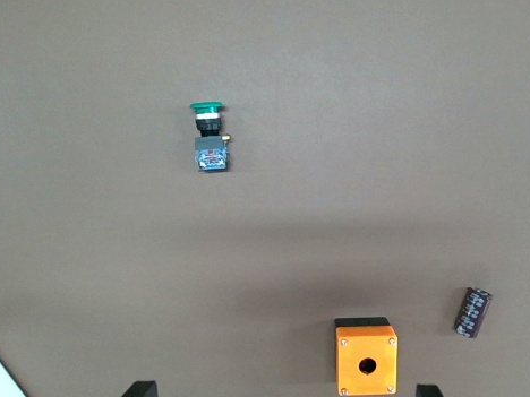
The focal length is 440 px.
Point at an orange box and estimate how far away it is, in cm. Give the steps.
Location: (366, 341)
Edges: (365, 318), (367, 394)
Size in the image = sqrt((367 - 365)^2 + (394 - 318)^2) = 76 px
Physical size ≈ 9.5 cm
Depth = focal length * physical size / size in the image = 440 * 9.5 / 76 = 55.0 cm
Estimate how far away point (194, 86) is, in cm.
52.1
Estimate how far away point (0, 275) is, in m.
0.555
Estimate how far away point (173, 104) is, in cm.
52.4
